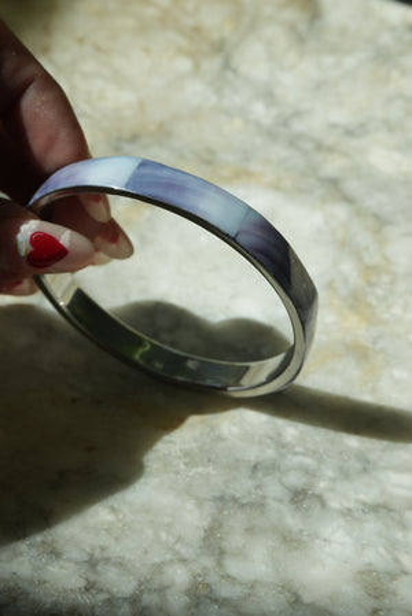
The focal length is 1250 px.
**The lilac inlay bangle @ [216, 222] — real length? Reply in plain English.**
Maybe 0.065 m.

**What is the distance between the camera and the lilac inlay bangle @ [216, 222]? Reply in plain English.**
0.250 m or so.

